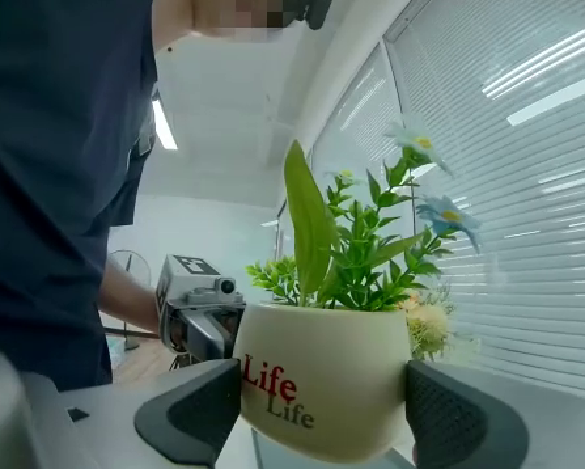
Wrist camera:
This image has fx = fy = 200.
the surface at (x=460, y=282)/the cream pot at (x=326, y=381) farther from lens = The surface at (x=460, y=282)
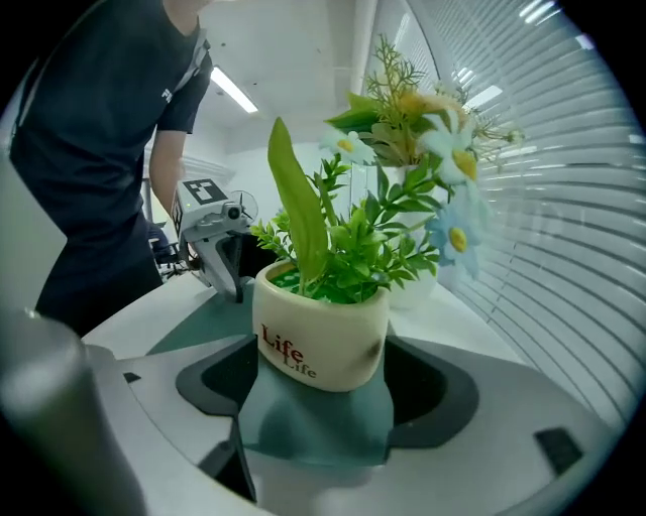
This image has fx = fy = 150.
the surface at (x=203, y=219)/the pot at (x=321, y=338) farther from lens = The surface at (x=203, y=219)
